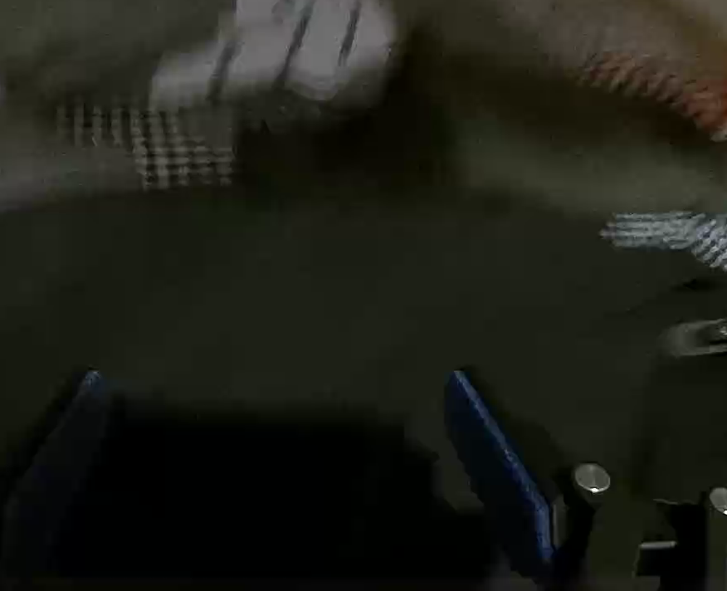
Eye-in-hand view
The range from the camera to pixel (696, 83) is 73.5 centimetres.
The direct distance between pixel (475, 258) and pixel (419, 291) works out to 5.7 centimetres.
The distance between the camera and pixel (419, 291) comes out to 28.5 centimetres.
